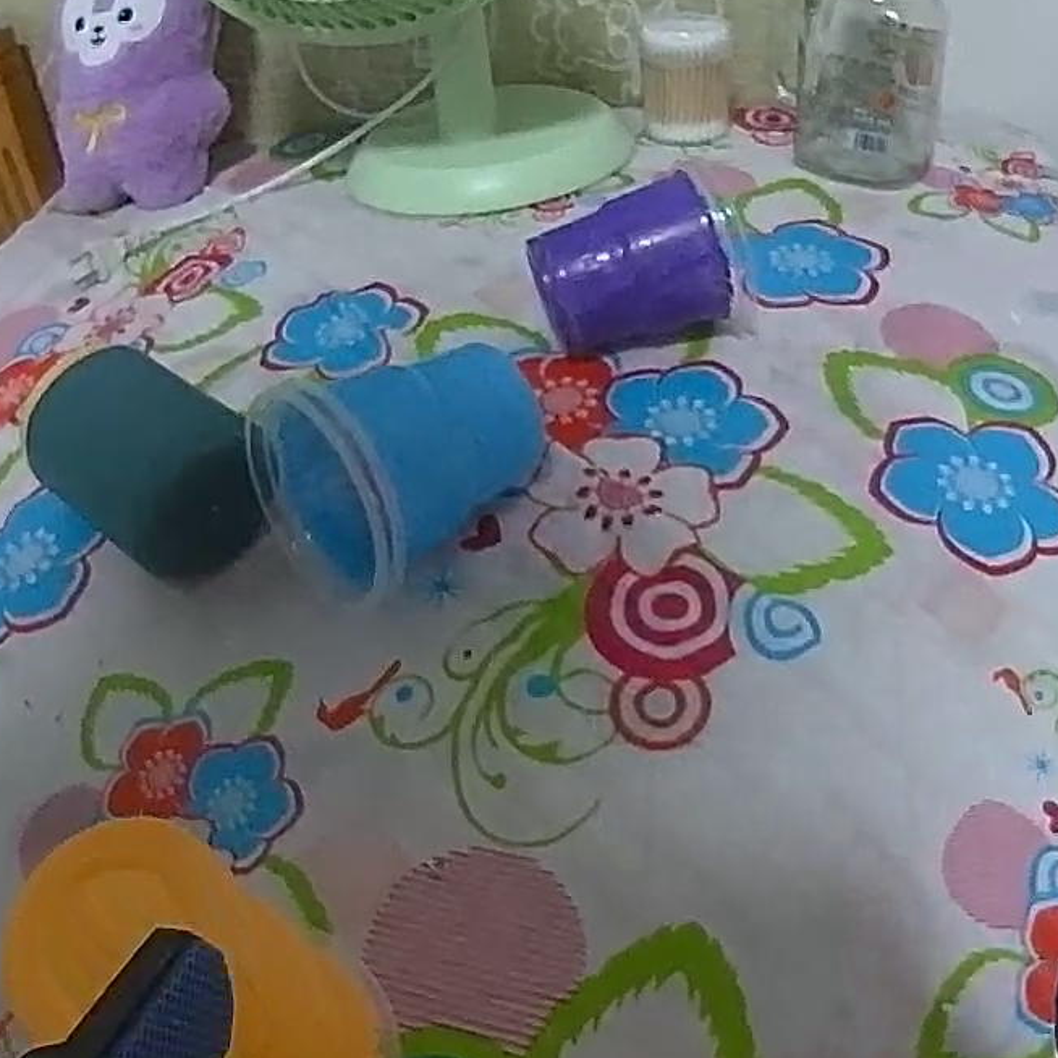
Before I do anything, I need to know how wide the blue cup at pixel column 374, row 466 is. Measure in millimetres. About 63 millimetres
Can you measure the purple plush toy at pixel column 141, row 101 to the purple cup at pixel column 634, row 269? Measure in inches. About 15.8 inches
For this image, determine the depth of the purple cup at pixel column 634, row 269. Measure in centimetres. About 37.2 centimetres
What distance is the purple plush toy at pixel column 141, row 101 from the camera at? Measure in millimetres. About 509 millimetres
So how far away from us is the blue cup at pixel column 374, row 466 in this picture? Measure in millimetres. About 275 millimetres
